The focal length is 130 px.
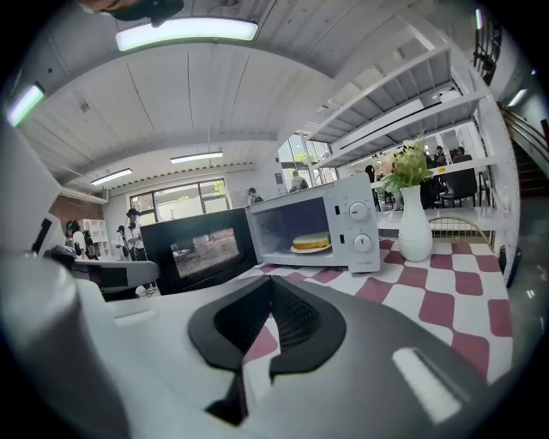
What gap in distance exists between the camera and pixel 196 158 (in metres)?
2.47

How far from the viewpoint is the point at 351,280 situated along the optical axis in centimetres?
27.8

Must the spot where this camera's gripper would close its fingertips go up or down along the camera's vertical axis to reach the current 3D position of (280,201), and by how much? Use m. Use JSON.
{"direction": "up", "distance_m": 0.094}

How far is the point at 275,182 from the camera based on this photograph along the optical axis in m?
4.74

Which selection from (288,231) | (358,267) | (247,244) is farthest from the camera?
(288,231)

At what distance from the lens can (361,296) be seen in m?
0.21

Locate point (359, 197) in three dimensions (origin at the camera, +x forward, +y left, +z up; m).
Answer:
(0.257, -0.192, 0.038)

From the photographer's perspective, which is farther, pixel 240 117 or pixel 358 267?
pixel 240 117

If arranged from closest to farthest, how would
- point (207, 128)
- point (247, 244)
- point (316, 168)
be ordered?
point (247, 244), point (316, 168), point (207, 128)

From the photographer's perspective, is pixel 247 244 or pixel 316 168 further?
pixel 316 168

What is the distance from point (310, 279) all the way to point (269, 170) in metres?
4.75

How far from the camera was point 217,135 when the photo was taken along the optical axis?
2.46 meters

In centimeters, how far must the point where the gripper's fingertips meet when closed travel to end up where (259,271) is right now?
39.7

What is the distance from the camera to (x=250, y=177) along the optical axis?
4394mm

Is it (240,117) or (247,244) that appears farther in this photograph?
(240,117)

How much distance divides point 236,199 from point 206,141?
6.699 feet

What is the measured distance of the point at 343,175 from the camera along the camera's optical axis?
1906mm

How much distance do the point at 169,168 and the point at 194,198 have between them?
3.817 ft

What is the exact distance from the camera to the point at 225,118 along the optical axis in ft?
6.82

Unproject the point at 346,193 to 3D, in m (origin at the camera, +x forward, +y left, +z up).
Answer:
(0.274, -0.167, 0.049)

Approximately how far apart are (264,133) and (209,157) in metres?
1.46

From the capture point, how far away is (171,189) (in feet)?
10.97

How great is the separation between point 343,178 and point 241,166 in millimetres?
4493

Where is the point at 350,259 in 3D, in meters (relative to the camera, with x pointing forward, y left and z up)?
(0.289, -0.193, -0.112)

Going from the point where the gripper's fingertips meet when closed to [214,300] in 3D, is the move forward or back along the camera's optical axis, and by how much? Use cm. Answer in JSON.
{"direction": "back", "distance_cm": 4.3}

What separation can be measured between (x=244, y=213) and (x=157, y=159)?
3594 millimetres

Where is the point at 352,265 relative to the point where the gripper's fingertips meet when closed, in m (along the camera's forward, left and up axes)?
(0.181, -0.206, -0.075)
